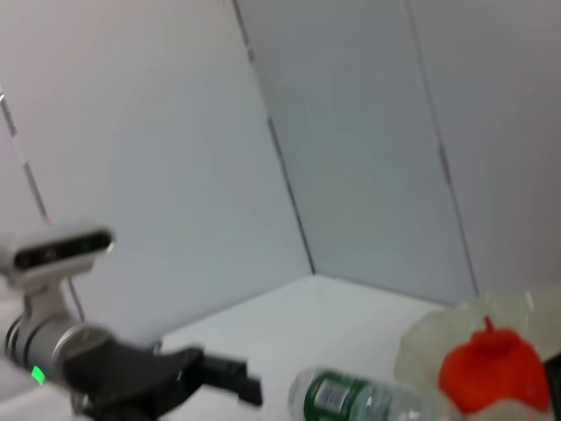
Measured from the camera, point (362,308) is 764 millimetres away.
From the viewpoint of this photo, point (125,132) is 850 millimetres away.
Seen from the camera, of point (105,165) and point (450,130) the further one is point (105,165).
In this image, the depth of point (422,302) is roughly 724 millimetres.
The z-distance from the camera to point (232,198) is 928 millimetres.
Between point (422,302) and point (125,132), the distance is 522 millimetres.
